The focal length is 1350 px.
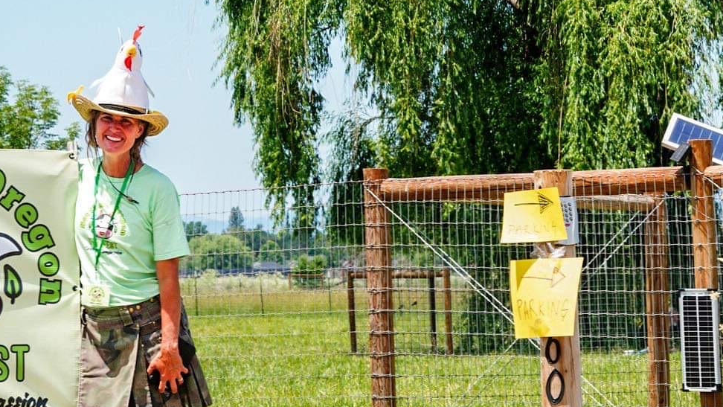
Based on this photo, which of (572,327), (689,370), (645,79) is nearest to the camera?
(572,327)

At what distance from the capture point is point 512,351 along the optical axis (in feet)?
33.8

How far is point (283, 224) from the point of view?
325 inches

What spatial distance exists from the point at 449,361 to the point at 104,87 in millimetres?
3627

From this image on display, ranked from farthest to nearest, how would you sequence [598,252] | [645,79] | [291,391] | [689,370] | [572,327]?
[645,79] > [291,391] > [598,252] > [689,370] > [572,327]

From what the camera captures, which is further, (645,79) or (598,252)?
(645,79)

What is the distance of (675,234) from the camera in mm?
7496

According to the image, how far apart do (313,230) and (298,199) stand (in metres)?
9.63

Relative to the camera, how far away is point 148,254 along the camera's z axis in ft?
17.8

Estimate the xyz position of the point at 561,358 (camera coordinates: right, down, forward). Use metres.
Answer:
(0.83, 0.64, 5.57)

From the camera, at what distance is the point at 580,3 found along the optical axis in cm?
1631

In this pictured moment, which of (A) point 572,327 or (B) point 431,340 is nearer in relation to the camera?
(A) point 572,327

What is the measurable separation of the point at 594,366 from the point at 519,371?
2.85m

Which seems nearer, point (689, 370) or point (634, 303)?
point (689, 370)

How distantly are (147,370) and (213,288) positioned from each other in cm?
270

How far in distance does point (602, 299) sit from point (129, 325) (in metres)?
4.01

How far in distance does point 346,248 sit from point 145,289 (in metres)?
2.55

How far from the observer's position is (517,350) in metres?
11.2

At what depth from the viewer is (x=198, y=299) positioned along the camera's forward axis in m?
8.05

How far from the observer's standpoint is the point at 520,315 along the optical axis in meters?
5.51

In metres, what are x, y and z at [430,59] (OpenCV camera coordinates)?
(0.86, -1.81, 16.90)

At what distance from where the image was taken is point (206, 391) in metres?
5.50

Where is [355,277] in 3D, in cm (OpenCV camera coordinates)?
(-3, 44, 813)
